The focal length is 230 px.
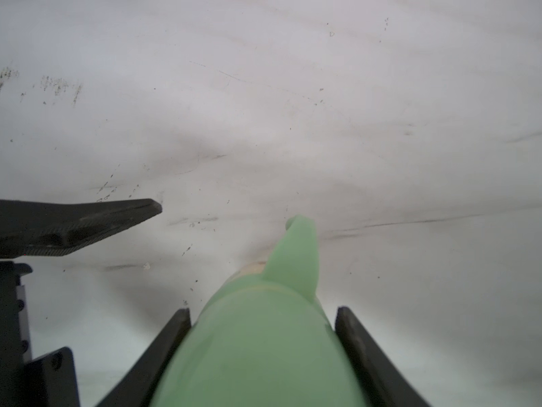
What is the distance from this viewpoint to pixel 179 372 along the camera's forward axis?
0.213 ft

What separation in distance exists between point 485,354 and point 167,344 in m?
0.208

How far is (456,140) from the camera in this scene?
7.22 inches

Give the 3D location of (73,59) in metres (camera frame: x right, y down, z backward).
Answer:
(-0.201, -0.137, -0.217)

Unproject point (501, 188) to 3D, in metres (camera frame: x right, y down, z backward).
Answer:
(0.171, -0.011, -0.177)

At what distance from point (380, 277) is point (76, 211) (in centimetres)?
18.8

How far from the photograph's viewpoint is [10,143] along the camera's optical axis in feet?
0.687

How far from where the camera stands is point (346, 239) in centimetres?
17.9

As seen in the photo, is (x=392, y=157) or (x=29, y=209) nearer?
(x=29, y=209)

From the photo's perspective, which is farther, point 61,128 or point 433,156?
point 61,128

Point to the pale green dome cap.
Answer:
(259, 352)

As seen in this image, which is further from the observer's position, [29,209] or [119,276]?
[119,276]

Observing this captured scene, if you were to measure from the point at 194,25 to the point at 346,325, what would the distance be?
0.259 m

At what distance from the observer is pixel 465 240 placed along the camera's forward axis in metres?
0.174

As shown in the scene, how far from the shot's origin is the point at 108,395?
58 millimetres

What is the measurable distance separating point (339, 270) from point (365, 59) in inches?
6.54

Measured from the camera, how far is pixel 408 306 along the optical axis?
0.172 m

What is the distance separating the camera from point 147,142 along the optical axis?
20.0 centimetres
